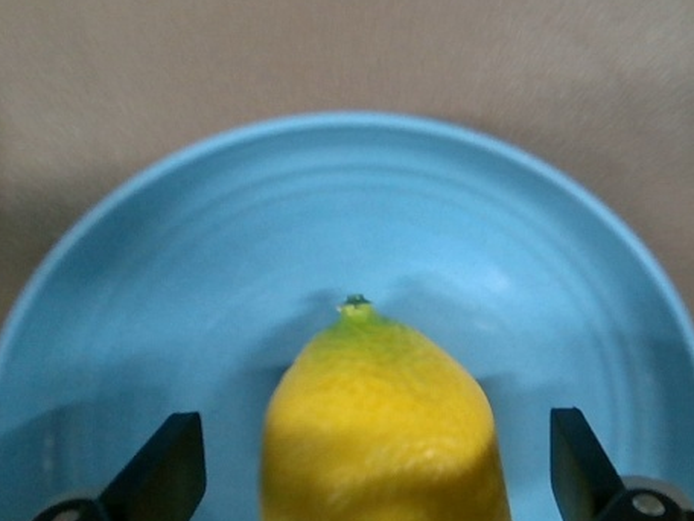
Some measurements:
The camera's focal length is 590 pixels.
Report the horizontal and vertical correction that brings the gripper in line with the blue plate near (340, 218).
1: left by 1.1 cm, up by 5.5 cm
2: left by 1.1 cm, down by 5.5 cm
Answer:
1
How far does the lemon sit to either side of the jaws?
Answer:
Right by 0.4 cm
Ignoring left-right and up-down, how far ahead of the fingers along the approach axis is the blue plate?
Answer:
0.8 cm
